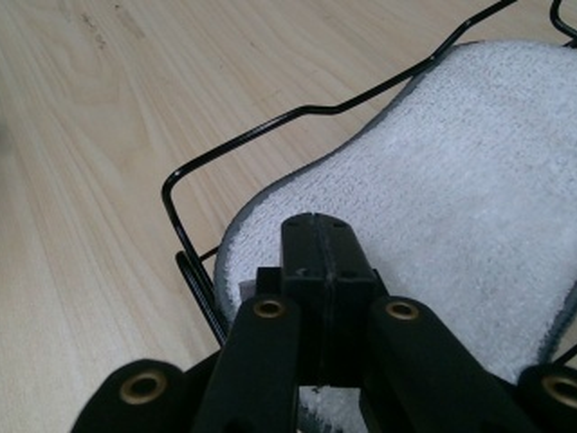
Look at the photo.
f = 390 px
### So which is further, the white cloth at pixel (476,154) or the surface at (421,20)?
The surface at (421,20).

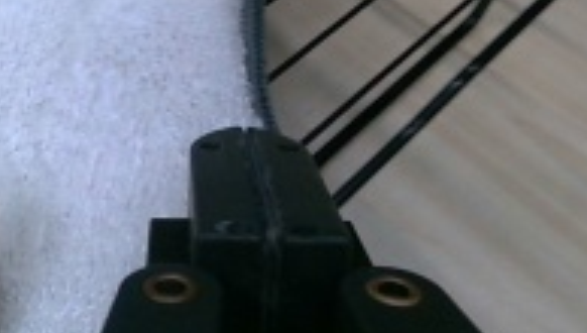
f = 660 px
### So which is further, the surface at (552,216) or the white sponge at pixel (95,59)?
The surface at (552,216).

